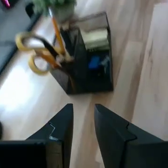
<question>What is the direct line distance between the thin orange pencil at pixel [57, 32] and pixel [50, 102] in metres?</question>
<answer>0.157 m</answer>
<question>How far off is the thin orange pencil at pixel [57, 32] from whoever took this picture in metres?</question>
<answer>0.300 m</answer>
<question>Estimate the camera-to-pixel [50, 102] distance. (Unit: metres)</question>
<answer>0.350 m</answer>
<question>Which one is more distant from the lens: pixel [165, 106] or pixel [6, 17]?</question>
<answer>Pixel [6, 17]</answer>
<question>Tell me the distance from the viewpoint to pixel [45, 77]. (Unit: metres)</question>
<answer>0.402 m</answer>
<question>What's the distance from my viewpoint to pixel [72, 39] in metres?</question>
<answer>0.312 m</answer>
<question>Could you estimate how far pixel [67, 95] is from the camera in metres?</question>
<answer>0.346 m</answer>
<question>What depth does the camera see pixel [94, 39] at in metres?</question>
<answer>0.417 m</answer>
